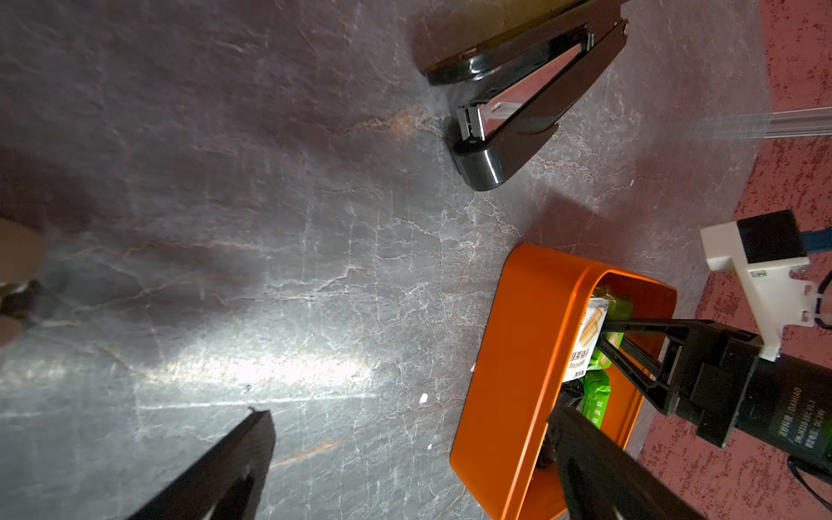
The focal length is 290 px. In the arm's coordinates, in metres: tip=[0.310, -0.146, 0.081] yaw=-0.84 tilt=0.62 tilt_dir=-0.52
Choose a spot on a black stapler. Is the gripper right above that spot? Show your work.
Black stapler: pixel (535, 67)
Going straight down, the gripper lands at: (337, 328)
Offset right in the picture: about 0.112 m
Offset up in the picture: about 0.123 m
Picture right, in the arm's axes = (cos(yaw), sin(yaw)) = (cos(-0.84), sin(-0.84)) = (0.667, -0.745)
Picture up, in the arm's axes = (-sin(yaw), cos(yaw)) = (0.745, 0.667)
Move = offset right * picture right + offset up * picture up = 0.112 * (0.667, -0.745) + 0.123 * (0.745, 0.667) = (0.166, -0.001) m
Target = tip + move = (0.310, -0.146) + (0.166, -0.001) = (0.476, -0.147) m
Length of the move = sqrt(0.166^2 + (-0.001)^2) = 0.166 m
Lined up (within 0.02 m)? 0.166 >= 0.02, so no
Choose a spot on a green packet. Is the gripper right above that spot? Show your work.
Green packet: pixel (596, 380)
Going straight down, the gripper lands at: (337, 328)
Offset right in the picture: about 0.238 m
Offset up in the picture: about -0.111 m
Picture right, in the arm's axes = (cos(yaw), sin(yaw)) = (cos(-0.84), sin(-0.84)) = (0.667, -0.745)
Picture up, in the arm's axes = (-sin(yaw), cos(yaw)) = (0.745, 0.667)
Move = offset right * picture right + offset up * picture up = 0.238 * (0.667, -0.745) + (-0.111) * (0.745, 0.667) = (0.076, -0.251) m
Target = tip + move = (0.310, -0.146) + (0.076, -0.251) = (0.386, -0.397) m
Length of the move = sqrt(0.076^2 + (-0.251)^2) = 0.262 m
Lined up (within 0.02 m)? 0.262 >= 0.02, so no
